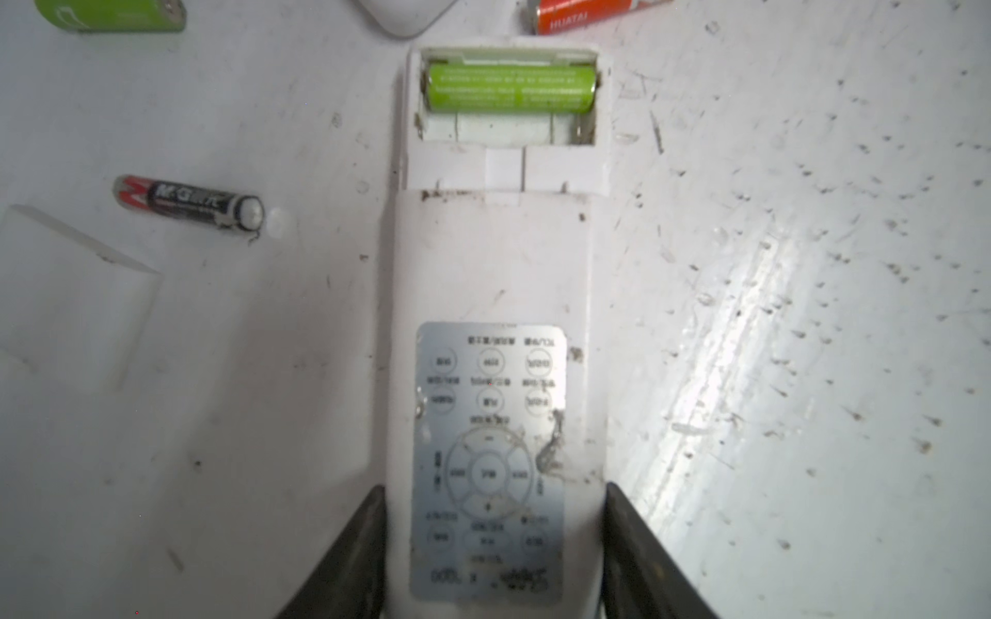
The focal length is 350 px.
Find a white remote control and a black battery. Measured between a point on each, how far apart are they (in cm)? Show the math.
White remote control: pixel (493, 257), depth ~ 8.3 cm
Black battery: pixel (187, 202), depth ~ 10.2 cm
Offset across the image ~ 9.1 cm
Depth offset = 10.2 - 8.3 = 1.9 cm
Distance = sqrt(offset across the image**2 + depth offset**2) = sqrt(9.1**2 + 1.9**2) = 9.3 cm
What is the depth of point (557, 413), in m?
0.080
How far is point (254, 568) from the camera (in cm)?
10.6
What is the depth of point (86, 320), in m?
0.107
